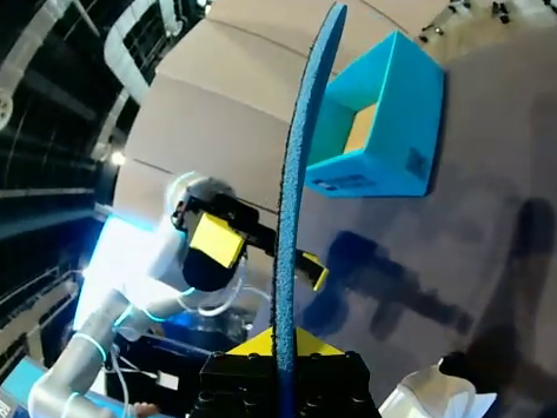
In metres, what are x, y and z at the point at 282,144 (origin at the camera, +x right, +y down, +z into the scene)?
(0.024, -0.483, 1.805)

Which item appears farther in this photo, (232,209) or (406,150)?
(406,150)

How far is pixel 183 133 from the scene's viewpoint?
1.673 metres

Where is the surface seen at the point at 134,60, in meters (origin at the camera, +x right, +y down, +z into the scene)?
(-3.330, -3.579, 4.326)

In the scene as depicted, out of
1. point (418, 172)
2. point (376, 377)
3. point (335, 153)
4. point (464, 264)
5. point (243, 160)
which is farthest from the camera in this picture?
point (243, 160)

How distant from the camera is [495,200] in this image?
0.229 metres

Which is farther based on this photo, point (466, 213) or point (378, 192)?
point (378, 192)

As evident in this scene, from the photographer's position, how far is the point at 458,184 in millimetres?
298

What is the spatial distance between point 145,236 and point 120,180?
0.497m

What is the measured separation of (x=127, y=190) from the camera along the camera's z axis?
1707 mm

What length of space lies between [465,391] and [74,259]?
694.6cm

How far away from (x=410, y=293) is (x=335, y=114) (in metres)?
0.569

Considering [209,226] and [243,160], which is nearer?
[209,226]

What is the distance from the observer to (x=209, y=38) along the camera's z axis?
164.3 cm

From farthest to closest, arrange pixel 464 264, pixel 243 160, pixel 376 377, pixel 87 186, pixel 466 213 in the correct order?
pixel 87 186 > pixel 243 160 > pixel 376 377 > pixel 466 213 > pixel 464 264

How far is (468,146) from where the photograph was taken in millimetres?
297

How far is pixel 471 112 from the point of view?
0.985 feet

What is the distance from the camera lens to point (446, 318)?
23.7 centimetres

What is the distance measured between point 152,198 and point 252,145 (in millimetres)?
869

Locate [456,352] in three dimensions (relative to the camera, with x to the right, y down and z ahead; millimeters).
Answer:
(211, 162, 199)

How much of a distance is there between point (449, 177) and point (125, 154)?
1.991 metres

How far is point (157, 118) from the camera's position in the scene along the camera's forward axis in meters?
1.604

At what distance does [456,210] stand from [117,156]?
250.33 inches
